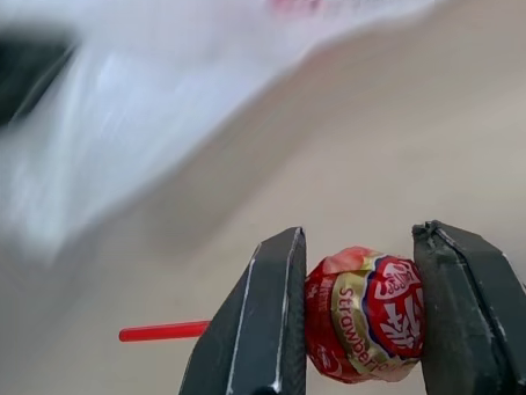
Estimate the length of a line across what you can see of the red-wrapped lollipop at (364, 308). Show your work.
Actual size ≈ 2.4 cm
Edge pixels: (364, 248), (364, 380)
Apparent size = 380 - 248 = 132 px
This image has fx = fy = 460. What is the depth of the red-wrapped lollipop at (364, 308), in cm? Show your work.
Distance from the camera = focal length * actual size / apparent size = 460 * 2.4 / 132 = 8.4 cm
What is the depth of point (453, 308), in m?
0.07
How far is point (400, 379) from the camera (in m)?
0.08
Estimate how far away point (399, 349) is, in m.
0.08
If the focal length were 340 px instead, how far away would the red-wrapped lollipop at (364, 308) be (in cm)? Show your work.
Distance from the camera = focal length * actual size / apparent size = 340 * 2.4 / 132 = 6.2 cm
